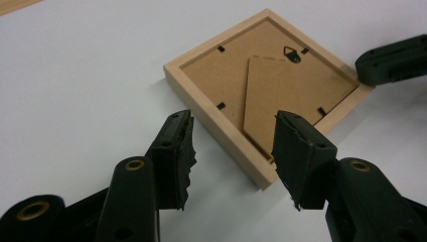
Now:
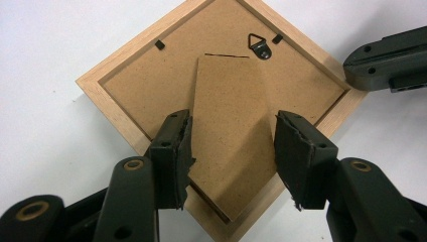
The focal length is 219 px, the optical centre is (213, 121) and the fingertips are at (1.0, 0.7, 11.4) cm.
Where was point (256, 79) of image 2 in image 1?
[290, 75]
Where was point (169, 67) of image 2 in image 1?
[228, 63]
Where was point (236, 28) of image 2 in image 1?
[275, 42]
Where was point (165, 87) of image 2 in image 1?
[225, 76]
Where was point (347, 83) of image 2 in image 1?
[358, 80]
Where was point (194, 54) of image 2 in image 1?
[246, 56]
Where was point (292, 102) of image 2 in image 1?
[317, 91]
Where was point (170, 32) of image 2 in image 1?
[228, 42]
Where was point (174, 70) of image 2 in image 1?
[231, 65]
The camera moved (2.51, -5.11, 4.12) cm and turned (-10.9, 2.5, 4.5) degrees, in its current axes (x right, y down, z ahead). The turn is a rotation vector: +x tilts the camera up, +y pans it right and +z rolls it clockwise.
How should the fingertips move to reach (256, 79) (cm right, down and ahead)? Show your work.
Same point in image 1: (290, 75)
Lens distortion: small
Without the rotation = (290, 75) rotated by (10.9, -2.5, -4.5) degrees = (278, 24)
Shift in y = 24 - 79 = -55 px
Pixels from centre = 24 - 121 = -97 px
Depth = (focal length * move down - pixels from centre * move ahead) / shift = (219 * (-5.11) - (-97) * 4.12) / (-55) = (-1119.09 - (-399.64)) / (-55) = -719.45 / (-55) = 13.1 cm
Right of the camera = (x - centre x) * depth / focal length = (256 - 213) * 13.1 / 219 = 2.6 cm
Down from the camera = (y - centre y) * depth / focal length = (79 - 121) * 13.1 / 219 = -2.5 cm
Offset = (right, down, depth) - fingertips = (2.6, -2.5, 13.1) - (1.0, 0.7, 11.4) = (1.6, -3.2, 1.7) cm
Between the fingers? no
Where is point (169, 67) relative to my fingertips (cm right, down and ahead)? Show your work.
Same point in image 1: (228, 63)
Lens distortion: small
Without the rotation = (228, 63) rotated by (10.9, -2.5, -4.5) degrees = (213, 15)
Shift in y = 15 - 67 = -52 px
Pixels from centre = 15 - 121 = -106 px
Depth = (focal length * move down - pixels from centre * move ahead) / shift = (219 * (-5.11) - (-106) * 4.12) / (-52) = (-1119.09 - (-436.72)) / (-52) = -682.37 / (-52) = 13.1 cm
Right of the camera = (x - centre x) * depth / focal length = (169 - 213) * 13.1 / 219 = -2.6 cm
Down from the camera = (y - centre y) * depth / focal length = (67 - 121) * 13.1 / 219 = -3.2 cm
Offset = (right, down, depth) - fingertips = (-2.6, -3.2, 13.1) - (1.0, 0.7, 11.4) = (-3.6, -3.9, 1.7) cm
Between the fingers? no
